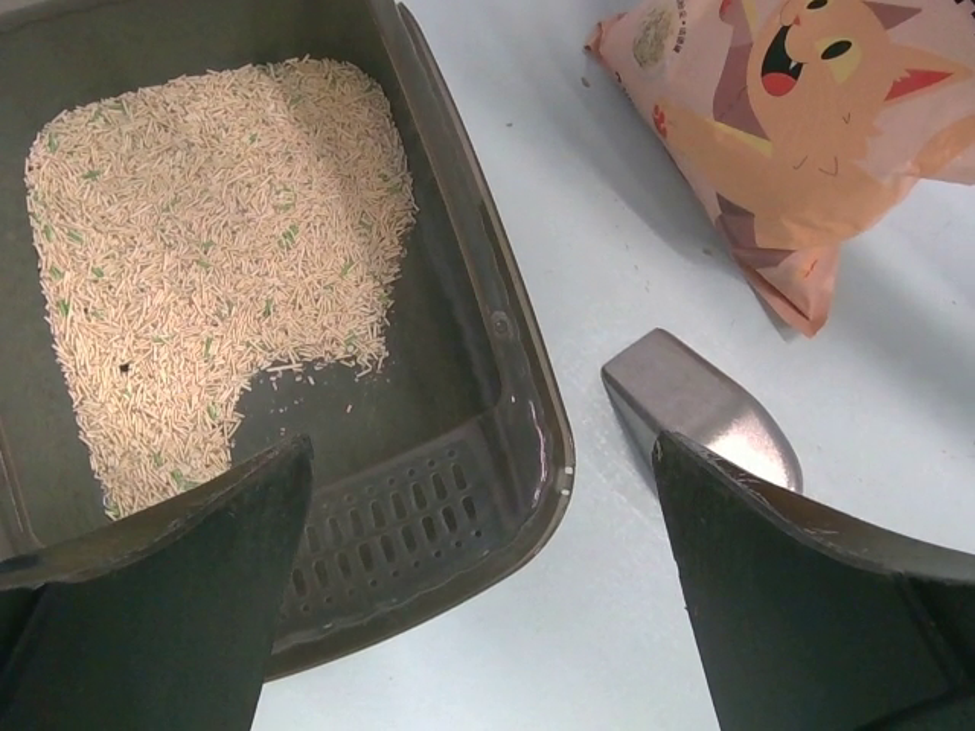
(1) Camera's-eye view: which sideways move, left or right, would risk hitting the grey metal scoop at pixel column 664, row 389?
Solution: right
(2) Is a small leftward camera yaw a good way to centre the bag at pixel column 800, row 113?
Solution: no
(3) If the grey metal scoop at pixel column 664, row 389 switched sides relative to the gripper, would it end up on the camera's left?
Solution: yes
